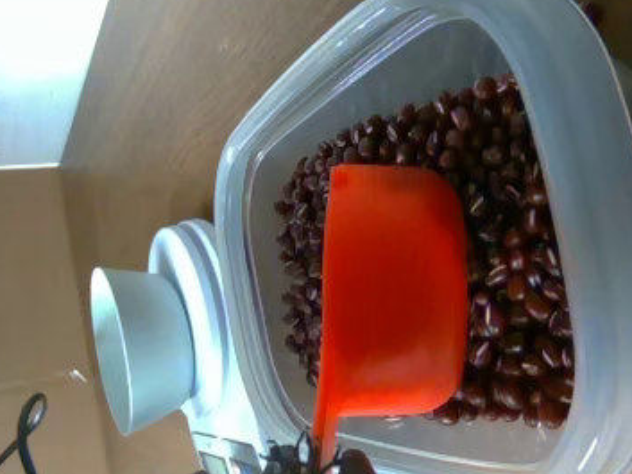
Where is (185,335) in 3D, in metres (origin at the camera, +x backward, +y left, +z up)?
(-0.391, 0.087, -0.067)

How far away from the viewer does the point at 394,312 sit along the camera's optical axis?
122 millimetres

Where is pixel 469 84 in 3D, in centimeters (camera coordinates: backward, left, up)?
(-15.7, -4.2, 4.1)

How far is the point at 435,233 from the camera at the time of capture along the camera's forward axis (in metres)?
0.133

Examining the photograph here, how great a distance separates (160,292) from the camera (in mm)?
399

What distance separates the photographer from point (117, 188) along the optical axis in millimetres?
742

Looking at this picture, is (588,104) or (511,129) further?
(511,129)

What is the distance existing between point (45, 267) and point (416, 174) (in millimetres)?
1148

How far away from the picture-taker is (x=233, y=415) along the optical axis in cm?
39.1

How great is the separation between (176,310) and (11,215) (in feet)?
2.945

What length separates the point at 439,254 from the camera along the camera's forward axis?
13.1 centimetres

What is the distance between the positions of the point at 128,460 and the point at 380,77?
919 millimetres

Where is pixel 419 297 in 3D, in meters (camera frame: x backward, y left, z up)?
(-0.126, -0.023, -0.013)

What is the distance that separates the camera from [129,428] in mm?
381

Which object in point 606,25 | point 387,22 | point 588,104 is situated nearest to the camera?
point 588,104

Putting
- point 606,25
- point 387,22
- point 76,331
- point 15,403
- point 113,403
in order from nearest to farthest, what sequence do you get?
point 387,22, point 606,25, point 113,403, point 15,403, point 76,331

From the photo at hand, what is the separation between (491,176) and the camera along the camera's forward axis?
0.150m

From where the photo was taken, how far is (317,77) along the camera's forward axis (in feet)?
0.532

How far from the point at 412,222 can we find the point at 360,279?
2.0cm

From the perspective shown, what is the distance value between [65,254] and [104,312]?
788 millimetres

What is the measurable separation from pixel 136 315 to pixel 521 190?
0.959 ft

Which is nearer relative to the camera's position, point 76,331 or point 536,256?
point 536,256
